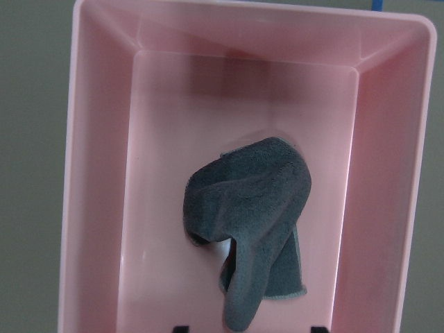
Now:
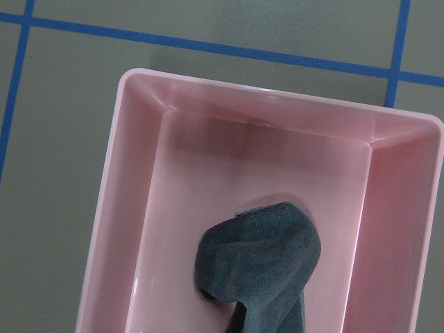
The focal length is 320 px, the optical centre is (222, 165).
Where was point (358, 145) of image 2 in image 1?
[344, 71]
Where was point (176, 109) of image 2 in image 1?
[148, 48]
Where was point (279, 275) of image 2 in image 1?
[268, 207]
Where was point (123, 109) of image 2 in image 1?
[83, 38]
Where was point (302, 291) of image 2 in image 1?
[294, 226]
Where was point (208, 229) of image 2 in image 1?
[193, 174]
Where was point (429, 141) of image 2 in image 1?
[418, 47]
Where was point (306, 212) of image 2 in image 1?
[295, 147]
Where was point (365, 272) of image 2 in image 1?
[357, 201]
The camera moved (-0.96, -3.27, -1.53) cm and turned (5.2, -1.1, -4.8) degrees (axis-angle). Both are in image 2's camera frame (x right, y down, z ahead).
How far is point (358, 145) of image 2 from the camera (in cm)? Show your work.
Match in image 1: (344, 71)
Lens distortion: small
Corrected for the turn = (344, 71) rotated by (-5.2, 1.1, 4.8) degrees = (355, 112)
Parallax in y = 112 − 145 = -33 px
Pixels from centre = 112 − 165 = -53 px
Depth = (focal length × move down − pixels from centre × move ahead) ÷ parallax = (320 × (-3.27) − (-53) × (-1.53)) ÷ (-33) = (-1046.4 − 81.09) ÷ (-33) = -1127.49 ÷ (-33) = 34.2 cm
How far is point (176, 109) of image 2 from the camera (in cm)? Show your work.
Match in image 1: (148, 48)
Lens distortion: small
Corrected for the turn = (148, 48) rotated by (-5.2, 1.1, 4.8) degrees = (165, 75)
Parallax in y = 75 − 109 = -34 px
Pixels from centre = 75 − 165 = -90 px
Depth = (focal length × move down − pixels from centre × move ahead) ÷ parallax = (320 × (-3.27) − (-90) × (-1.53)) ÷ (-34) = (-1046.4 − 137.7) ÷ (-34) = -1184.1 ÷ (-34) = 34.8 cm
